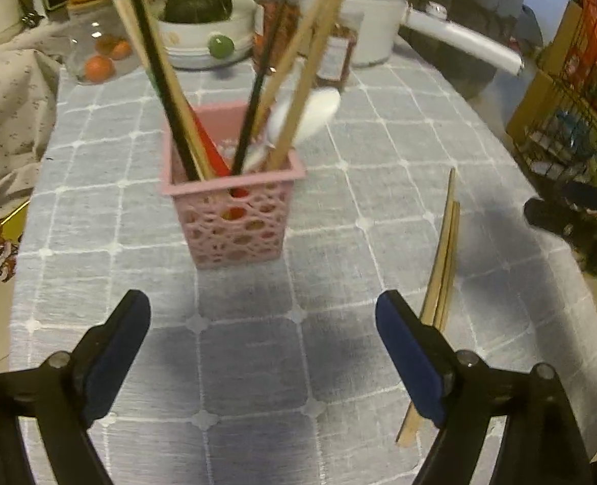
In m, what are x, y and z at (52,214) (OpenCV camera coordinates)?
(-0.233, -0.021, 0.231)

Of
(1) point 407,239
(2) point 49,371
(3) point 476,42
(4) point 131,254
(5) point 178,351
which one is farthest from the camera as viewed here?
(3) point 476,42

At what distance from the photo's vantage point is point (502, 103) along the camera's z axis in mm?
1082

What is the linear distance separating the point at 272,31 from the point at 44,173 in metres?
0.281

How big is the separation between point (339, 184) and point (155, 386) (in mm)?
234

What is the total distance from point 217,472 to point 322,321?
13.2 cm

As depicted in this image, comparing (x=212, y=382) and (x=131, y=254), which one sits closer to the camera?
(x=212, y=382)

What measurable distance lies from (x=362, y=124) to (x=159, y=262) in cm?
26.9

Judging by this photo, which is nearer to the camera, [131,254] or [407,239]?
[131,254]

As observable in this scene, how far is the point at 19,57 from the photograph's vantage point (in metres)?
0.274

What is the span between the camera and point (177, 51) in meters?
0.327

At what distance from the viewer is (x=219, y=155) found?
0.202 m

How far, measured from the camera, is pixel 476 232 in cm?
28.4

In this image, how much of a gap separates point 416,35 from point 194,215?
0.621 m

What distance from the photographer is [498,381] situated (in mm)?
67

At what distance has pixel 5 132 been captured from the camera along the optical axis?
335 millimetres

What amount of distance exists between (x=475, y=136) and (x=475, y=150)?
3.1cm

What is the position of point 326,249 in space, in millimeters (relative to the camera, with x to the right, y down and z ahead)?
(23, 6, 256)

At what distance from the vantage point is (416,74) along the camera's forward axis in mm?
428

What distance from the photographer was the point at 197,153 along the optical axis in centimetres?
18.7

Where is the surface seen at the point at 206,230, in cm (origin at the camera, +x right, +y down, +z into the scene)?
(-5.7, -0.7, 19.0)

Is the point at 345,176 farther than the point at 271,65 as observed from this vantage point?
No

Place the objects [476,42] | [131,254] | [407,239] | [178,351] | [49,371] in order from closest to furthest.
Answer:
1. [49,371]
2. [178,351]
3. [131,254]
4. [407,239]
5. [476,42]
